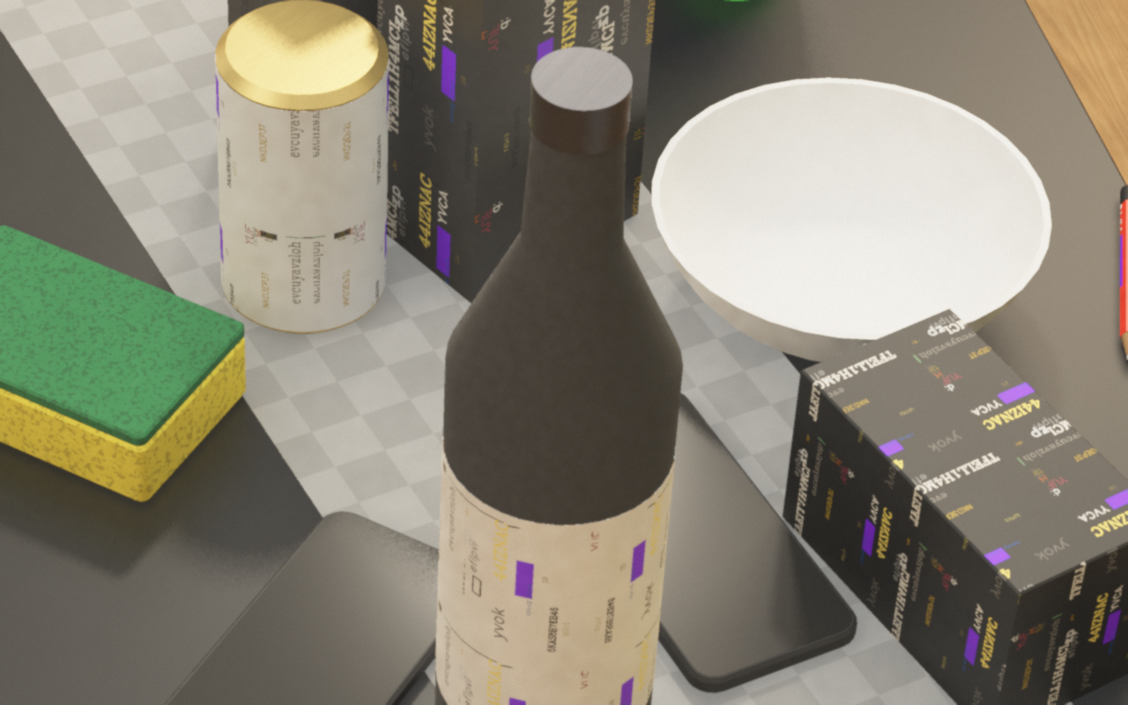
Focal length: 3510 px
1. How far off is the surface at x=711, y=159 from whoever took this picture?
4.7 ft.
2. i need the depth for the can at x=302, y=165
4.4 ft.
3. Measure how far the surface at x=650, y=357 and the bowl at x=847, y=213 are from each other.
1.2 ft.
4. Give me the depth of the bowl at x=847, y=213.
4.8 ft.
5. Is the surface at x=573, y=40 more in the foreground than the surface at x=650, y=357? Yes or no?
No.
